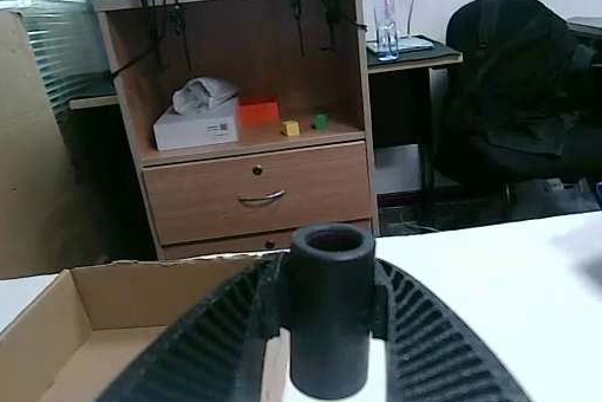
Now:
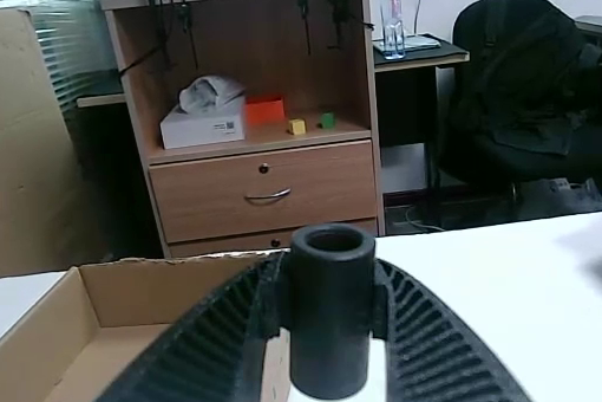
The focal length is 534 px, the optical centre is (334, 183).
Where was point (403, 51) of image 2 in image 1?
[396, 52]
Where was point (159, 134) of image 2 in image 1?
[153, 135]
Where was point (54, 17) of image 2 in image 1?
[47, 18]
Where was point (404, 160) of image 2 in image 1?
[398, 161]
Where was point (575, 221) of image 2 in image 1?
[569, 221]
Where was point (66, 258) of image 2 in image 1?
[61, 260]
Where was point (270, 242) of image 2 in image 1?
[265, 244]
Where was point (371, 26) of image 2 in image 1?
[364, 27]
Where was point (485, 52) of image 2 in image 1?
[479, 53]
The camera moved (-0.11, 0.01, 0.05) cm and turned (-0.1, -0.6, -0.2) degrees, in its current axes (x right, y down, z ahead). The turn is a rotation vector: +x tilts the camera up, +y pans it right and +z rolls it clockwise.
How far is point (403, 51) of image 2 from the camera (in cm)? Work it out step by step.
Match in image 1: (396, 52)
Lens distortion: small
Corrected for the turn = (396, 52) rotated by (0.1, 0.6, 0.2) degrees = (402, 51)
Shift in x = 402 - 403 = -1 px, too small to triangulate
Depth ≈ 130.8 cm
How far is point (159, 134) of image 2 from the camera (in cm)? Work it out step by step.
Match in image 1: (153, 135)
Lens distortion: small
Corrected for the turn = (153, 135) rotated by (0.1, 0.6, 0.2) degrees = (159, 134)
Shift in x = 159 - 159 = 0 px, too small to triangulate
Depth ≈ 103.1 cm
